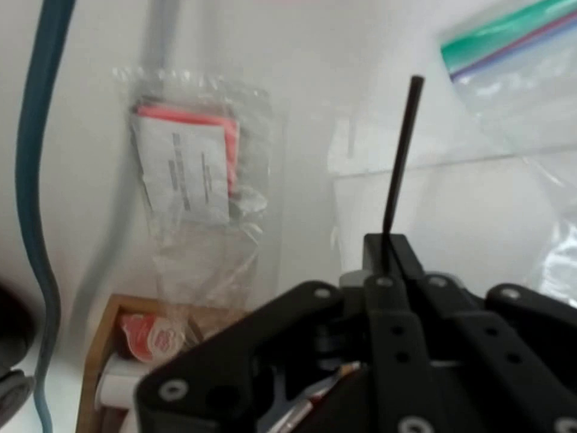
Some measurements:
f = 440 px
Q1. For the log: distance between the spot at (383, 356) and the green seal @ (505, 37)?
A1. Around 14.3 cm.

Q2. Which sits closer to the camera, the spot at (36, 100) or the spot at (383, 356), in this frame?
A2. The spot at (383, 356).

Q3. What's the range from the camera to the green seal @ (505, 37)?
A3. Around 17.0 cm.

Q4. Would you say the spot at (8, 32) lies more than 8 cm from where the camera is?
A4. Yep.

